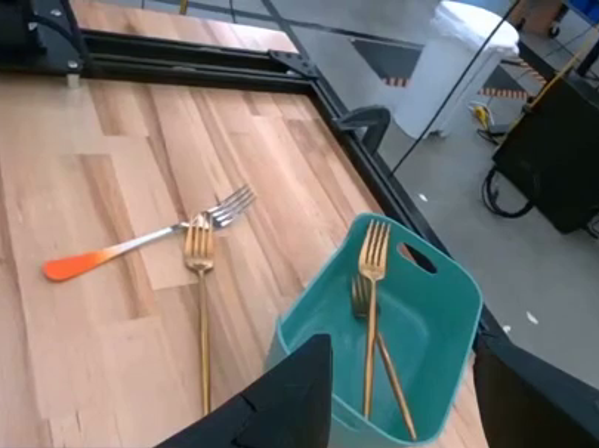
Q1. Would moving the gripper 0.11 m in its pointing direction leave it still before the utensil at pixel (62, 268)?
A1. yes

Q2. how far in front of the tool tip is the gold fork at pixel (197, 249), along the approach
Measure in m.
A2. 0.336 m

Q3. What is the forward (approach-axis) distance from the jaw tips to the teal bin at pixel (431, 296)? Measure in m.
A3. 0.354 m

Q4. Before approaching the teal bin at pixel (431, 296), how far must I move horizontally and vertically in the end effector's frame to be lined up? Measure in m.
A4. right: 0.058 m, down: 0.142 m

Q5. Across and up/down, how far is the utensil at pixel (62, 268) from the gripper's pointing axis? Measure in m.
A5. left: 0.255 m, down: 0.080 m

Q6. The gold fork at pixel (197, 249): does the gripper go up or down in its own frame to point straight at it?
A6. down

